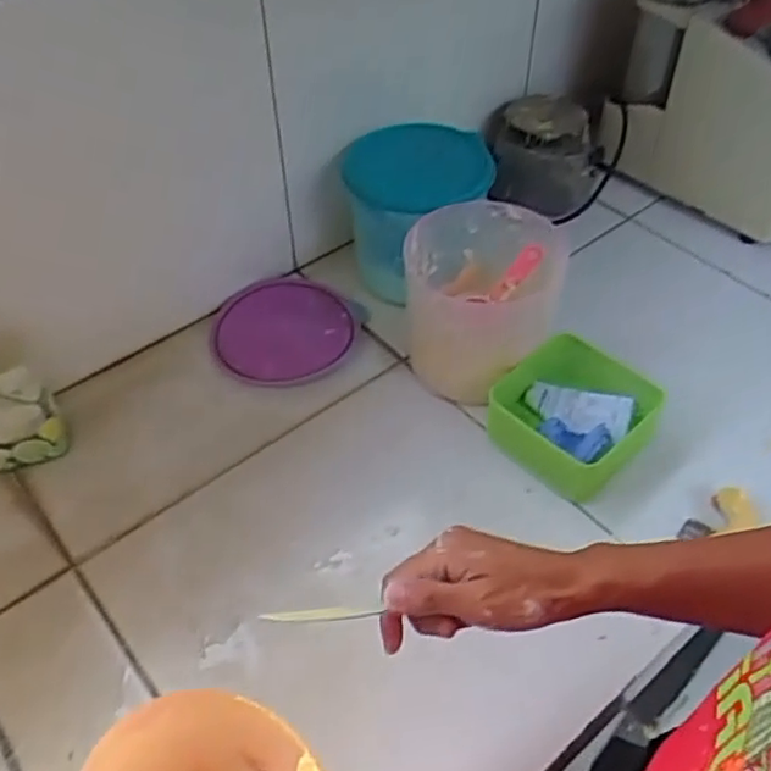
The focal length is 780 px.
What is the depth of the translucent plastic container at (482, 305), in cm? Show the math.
Opposite edges: (481, 199), (481, 405)
True span ~ 21.9 cm
Apparent span = 405 - 199 = 206 px
Distance = focal length * true span / apparent span = 780 * 21.9 / 206 = 82.9 cm
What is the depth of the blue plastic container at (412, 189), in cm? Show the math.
Opposite edges: (402, 124), (402, 305)
True span ~ 21.5 cm
Apparent span = 305 - 124 = 181 px
Distance = focal length * true span / apparent span = 780 * 21.5 / 181 = 92.7 cm
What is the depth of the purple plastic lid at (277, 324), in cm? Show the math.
Opposite edges: (212, 331), (357, 331)
True span ~ 16.7 cm
Apparent span = 357 - 212 = 145 px
Distance = focal length * true span / apparent span = 780 * 16.7 / 145 = 89.8 cm
